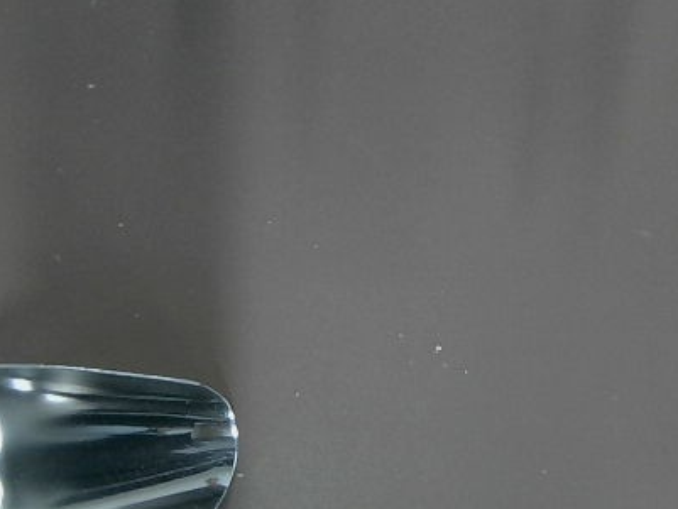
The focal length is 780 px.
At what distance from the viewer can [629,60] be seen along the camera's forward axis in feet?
1.180

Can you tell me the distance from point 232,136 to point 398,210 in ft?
0.275

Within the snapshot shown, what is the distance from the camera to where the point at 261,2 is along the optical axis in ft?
1.185

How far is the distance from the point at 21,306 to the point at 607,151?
285 mm

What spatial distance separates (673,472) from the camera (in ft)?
1.221

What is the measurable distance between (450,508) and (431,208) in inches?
5.76

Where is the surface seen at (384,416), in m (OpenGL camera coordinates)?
(0.022, -0.078, -0.373)

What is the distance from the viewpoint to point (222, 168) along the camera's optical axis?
0.367m

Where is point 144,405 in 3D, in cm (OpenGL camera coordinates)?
(-9.2, -7.1, -36.7)

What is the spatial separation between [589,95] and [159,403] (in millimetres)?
245

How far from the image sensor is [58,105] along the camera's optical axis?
36.6 centimetres

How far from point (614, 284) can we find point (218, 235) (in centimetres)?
18.8

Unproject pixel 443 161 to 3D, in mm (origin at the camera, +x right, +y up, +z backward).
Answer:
(49, 43, -364)

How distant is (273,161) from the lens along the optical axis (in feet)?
1.201

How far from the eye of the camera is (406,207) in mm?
366

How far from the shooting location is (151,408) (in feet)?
1.207

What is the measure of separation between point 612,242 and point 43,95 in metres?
0.272

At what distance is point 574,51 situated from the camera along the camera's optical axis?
1.181 feet
